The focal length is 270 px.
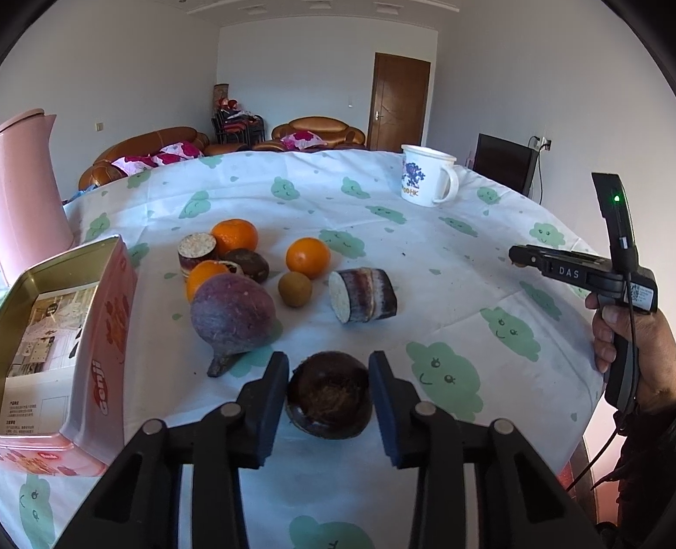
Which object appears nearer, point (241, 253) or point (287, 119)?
point (241, 253)

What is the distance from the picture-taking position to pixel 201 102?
10.029 ft

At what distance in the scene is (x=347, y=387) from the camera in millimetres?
105

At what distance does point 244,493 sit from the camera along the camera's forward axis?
0.085 metres

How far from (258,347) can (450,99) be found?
3986mm

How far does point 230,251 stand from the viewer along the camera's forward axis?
0.683ft

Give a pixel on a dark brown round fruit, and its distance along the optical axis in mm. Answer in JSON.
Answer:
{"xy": [329, 398], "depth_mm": 102}

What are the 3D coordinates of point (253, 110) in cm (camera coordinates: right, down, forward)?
(-135.6, -271.7, 362.8)

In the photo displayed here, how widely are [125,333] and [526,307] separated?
1.184 ft

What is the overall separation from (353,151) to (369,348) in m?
0.444

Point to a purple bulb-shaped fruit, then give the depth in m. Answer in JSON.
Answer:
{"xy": [232, 314], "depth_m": 0.131}

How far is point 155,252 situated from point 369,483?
0.950 feet

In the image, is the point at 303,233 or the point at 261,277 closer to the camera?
the point at 261,277

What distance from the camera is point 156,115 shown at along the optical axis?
227.3 centimetres

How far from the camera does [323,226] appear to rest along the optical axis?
319 mm

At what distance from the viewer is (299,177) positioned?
436 millimetres

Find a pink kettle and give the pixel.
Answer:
[22, 202]

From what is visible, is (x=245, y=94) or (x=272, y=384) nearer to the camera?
(x=272, y=384)

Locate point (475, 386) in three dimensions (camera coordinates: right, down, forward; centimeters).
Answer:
(9.1, 7.1, 14.7)

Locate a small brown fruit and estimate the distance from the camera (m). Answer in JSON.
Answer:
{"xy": [295, 289], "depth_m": 0.189}

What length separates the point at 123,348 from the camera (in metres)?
0.137

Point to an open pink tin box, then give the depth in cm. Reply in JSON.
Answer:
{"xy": [104, 342], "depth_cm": 11.2}
